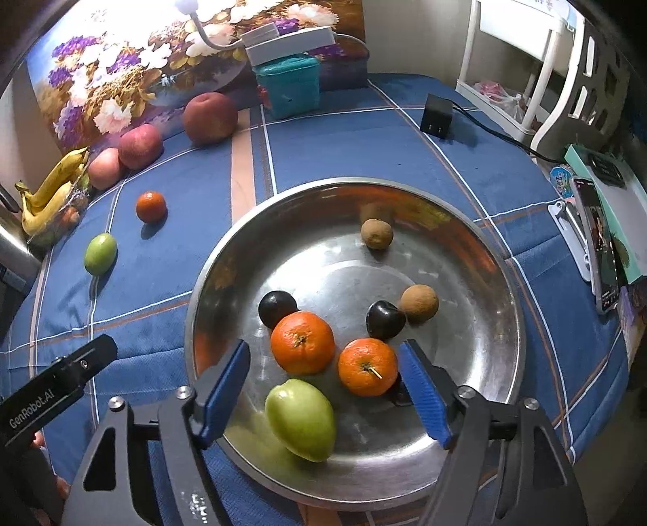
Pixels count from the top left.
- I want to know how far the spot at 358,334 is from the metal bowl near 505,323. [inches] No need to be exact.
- 4 inches.
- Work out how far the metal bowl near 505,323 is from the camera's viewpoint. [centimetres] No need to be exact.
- 14 centimetres.
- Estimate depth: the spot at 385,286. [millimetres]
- 182 millimetres.
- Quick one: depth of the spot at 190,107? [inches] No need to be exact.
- 9 inches.
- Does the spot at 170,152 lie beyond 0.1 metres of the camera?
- Yes.
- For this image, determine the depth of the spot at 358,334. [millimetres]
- 169 millimetres.
